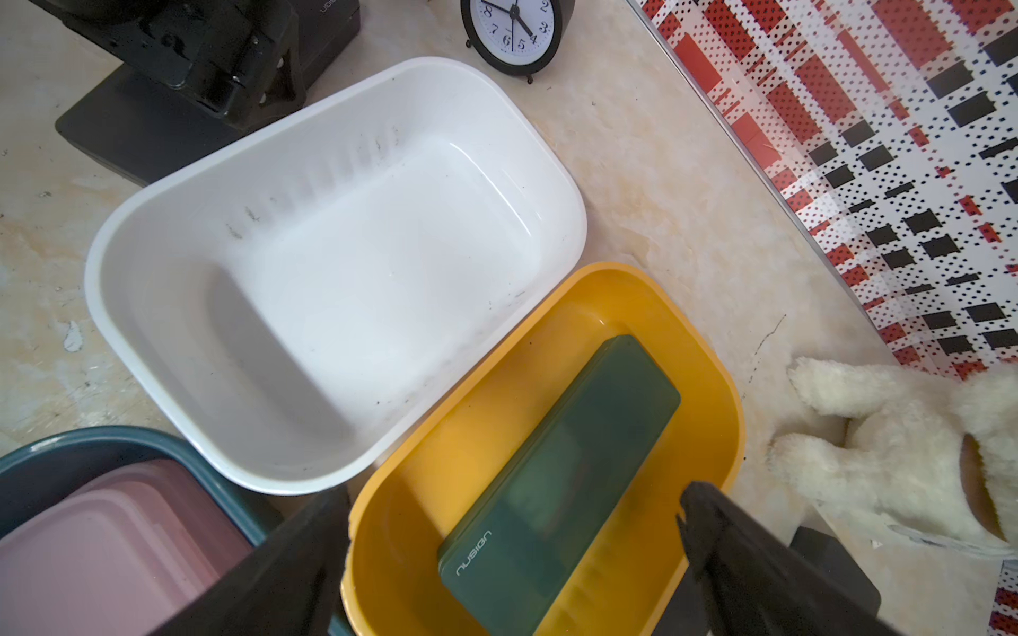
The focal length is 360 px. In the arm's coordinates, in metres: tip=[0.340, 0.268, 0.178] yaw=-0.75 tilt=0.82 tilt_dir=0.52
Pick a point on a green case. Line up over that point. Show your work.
Green case: pixel (510, 553)
Spot straight below the gripper: (440, 467)
Error right in the image ~ 0.042 m
Error up in the image ~ -0.044 m
Image right, in the arm's axes = (cos(yaw), sin(yaw)) = (cos(-0.75), sin(-0.75)) = (0.732, -0.682)
Image up, in the arm's axes = (-sin(yaw), cos(yaw)) = (0.682, 0.732)
Move = error right * image right + error up * image up = 0.042 * (0.732, -0.682) + (-0.044) * (0.682, 0.732) = (0.001, -0.061) m
Goal = tip + move = (0.340, 0.268) + (0.001, -0.061) = (0.341, 0.207) m
Distance to move = sqrt(0.001**2 + (-0.061)**2) = 0.061 m
Lined up already (within 0.02 m)? 0.061 >= 0.02, so no
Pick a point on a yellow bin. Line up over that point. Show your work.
Yellow bin: pixel (419, 495)
Spot straight below the gripper: (440, 467)
Error right in the image ~ -0.013 m
Error up in the image ~ -0.016 m
Image right, in the arm's axes = (cos(yaw), sin(yaw)) = (cos(-0.75), sin(-0.75)) = (0.732, -0.682)
Image up, in the arm's axes = (-sin(yaw), cos(yaw)) = (0.682, 0.732)
Move = error right * image right + error up * image up = -0.013 * (0.732, -0.682) + (-0.016) * (0.682, 0.732) = (-0.020, -0.003) m
Goal = tip + move = (0.340, 0.268) + (-0.020, -0.003) = (0.320, 0.265) m
Distance to move = sqrt((-0.020)**2 + (-0.003)**2) = 0.02022 m
Lined up already (within 0.02 m)? 0.02022 >= 0.02, so no
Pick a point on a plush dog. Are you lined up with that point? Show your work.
Plush dog: pixel (924, 467)
Spot straight below the gripper: (440, 467)
Error right in the image ~ 0.326 m
Error up in the image ~ 0.002 m
Image right, in the arm's axes = (cos(yaw), sin(yaw)) = (cos(-0.75), sin(-0.75)) = (0.732, -0.682)
Image up, in the arm's axes = (-sin(yaw), cos(yaw)) = (0.682, 0.732)
Move = error right * image right + error up * image up = 0.326 * (0.732, -0.682) + 0.002 * (0.682, 0.732) = (0.240, -0.221) m
Goal = tip + move = (0.340, 0.268) + (0.240, -0.221) = (0.580, 0.047) m
Distance to move = sqrt(0.240**2 + (-0.221)**2) = 0.326 m
Lined up (within 0.02 m)? 0.326 >= 0.02, so no
